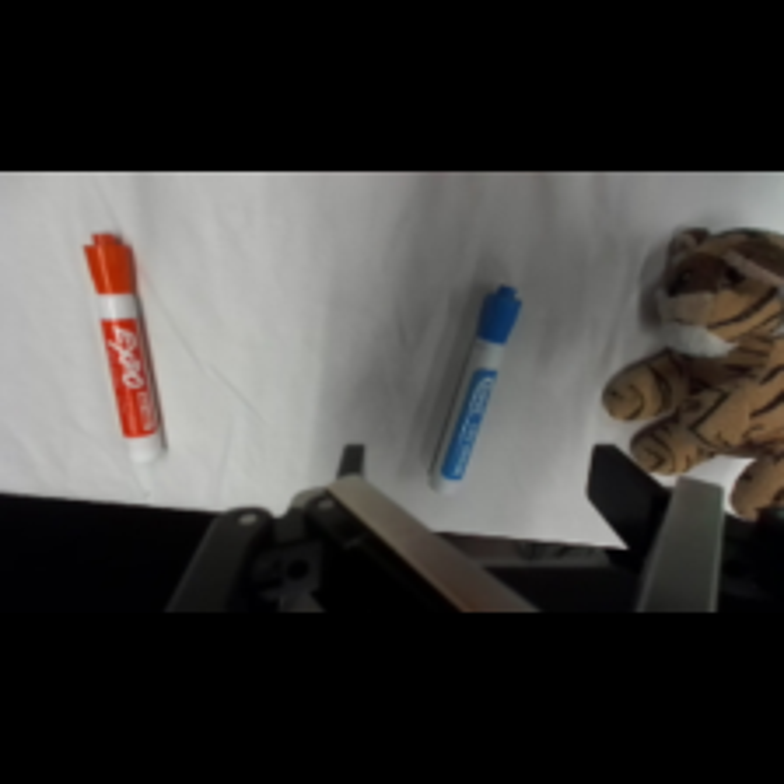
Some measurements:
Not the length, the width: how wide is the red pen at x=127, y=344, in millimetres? 20 millimetres
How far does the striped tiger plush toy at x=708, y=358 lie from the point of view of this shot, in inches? 8.0 inches
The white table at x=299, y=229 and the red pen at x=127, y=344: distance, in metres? 0.109 metres
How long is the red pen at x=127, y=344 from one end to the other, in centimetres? 12.7 centimetres
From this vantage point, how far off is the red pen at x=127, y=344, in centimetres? 22.4 centimetres
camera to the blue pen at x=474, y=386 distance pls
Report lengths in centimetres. 23.6 centimetres
